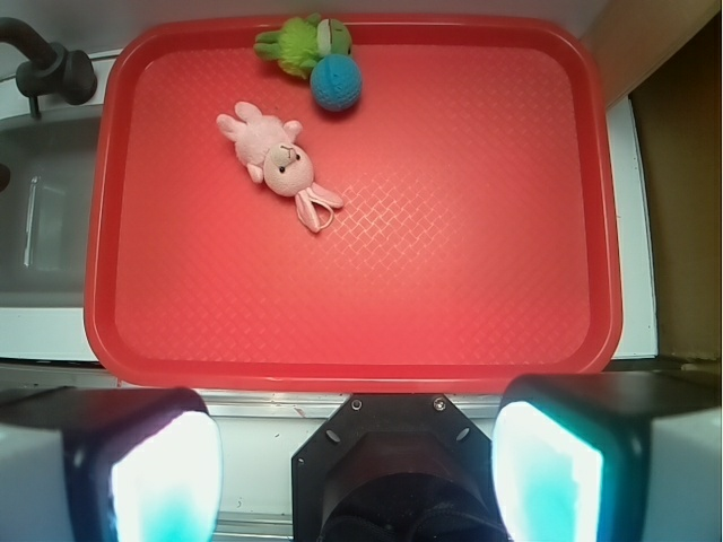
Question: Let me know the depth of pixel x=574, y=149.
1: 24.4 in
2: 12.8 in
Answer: 2

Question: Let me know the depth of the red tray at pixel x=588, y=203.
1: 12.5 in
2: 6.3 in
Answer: 1

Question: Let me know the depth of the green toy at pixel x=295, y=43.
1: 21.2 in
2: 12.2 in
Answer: 2

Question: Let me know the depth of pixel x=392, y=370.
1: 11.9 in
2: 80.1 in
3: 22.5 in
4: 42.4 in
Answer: 1

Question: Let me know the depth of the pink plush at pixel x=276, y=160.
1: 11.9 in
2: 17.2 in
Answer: 1

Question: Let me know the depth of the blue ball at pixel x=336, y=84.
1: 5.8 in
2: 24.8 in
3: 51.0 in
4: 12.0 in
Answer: 4

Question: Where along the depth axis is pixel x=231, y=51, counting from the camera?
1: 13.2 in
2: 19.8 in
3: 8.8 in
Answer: 1

